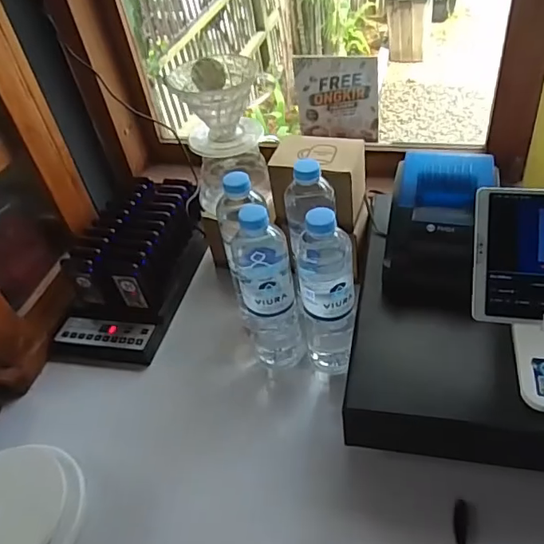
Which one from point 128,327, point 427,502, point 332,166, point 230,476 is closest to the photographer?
point 427,502

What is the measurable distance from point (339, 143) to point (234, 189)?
18.0 cm

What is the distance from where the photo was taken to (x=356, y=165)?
645mm

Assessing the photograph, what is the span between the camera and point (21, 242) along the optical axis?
2.412 feet

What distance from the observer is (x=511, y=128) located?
727 mm

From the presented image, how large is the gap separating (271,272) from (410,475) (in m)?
0.26

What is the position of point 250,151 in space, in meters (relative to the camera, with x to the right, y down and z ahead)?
(-0.028, -0.166, 0.689)

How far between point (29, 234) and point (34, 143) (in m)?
0.13

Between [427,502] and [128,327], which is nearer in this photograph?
[427,502]

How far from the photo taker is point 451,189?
0.59 meters

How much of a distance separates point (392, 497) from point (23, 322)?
51.4cm

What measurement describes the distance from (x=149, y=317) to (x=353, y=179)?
0.34 metres

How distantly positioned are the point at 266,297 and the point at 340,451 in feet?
0.62

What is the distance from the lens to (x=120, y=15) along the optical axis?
0.80 m

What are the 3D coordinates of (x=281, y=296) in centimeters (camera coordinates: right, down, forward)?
(1.2, 2.7, 58.7)

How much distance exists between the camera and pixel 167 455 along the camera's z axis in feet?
1.96

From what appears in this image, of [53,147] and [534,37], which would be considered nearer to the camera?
[534,37]

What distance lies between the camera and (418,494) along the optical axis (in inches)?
20.89

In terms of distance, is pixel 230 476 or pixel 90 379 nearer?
pixel 230 476

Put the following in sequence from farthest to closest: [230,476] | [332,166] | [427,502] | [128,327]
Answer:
1. [128,327]
2. [332,166]
3. [230,476]
4. [427,502]

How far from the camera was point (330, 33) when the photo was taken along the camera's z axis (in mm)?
2665

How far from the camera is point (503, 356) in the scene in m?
0.53

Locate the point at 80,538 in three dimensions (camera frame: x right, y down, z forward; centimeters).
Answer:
(-19.2, 26.8, 54.1)
